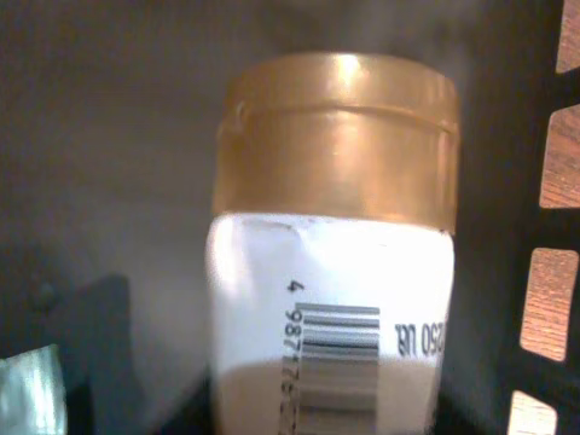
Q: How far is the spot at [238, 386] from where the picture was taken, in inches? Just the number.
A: 2.4
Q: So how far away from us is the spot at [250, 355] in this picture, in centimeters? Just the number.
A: 6.1
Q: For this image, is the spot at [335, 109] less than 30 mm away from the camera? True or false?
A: False
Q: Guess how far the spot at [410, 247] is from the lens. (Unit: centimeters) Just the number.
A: 6.1
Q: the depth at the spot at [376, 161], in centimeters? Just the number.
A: 6.1
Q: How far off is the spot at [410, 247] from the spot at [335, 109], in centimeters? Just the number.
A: 2.5
